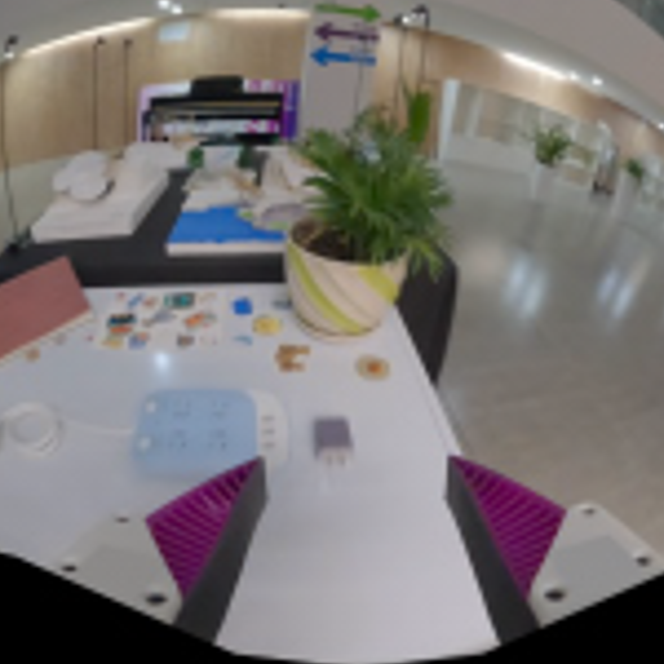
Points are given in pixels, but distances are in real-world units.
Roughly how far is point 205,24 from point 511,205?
4.70 m

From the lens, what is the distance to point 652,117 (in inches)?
154.97

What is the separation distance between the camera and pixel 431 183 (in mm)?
455

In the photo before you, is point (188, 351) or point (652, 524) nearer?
point (188, 351)

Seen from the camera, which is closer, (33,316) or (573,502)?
(33,316)

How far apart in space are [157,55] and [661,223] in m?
8.87

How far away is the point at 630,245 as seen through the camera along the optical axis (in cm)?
381.7

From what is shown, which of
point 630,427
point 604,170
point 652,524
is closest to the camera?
point 652,524

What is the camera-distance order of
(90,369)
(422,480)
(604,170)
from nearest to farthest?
(422,480), (90,369), (604,170)

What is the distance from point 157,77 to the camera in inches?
160.67

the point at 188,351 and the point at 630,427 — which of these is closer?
the point at 188,351

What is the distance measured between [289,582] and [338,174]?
452 mm

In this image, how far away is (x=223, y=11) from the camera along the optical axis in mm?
3630

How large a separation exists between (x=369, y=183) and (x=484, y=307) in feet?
6.66

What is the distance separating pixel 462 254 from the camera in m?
2.83

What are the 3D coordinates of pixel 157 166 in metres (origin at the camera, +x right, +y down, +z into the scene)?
(-0.581, -0.532, 1.089)

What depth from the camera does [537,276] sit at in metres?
2.69

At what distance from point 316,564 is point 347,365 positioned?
0.29 meters

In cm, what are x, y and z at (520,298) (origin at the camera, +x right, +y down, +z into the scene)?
(125.9, -21.7, 238.2)

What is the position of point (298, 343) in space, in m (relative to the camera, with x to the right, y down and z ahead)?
(-0.050, 0.017, 0.582)

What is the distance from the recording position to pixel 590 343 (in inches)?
81.17

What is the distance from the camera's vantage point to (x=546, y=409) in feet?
5.25

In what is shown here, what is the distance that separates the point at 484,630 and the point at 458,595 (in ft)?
0.17
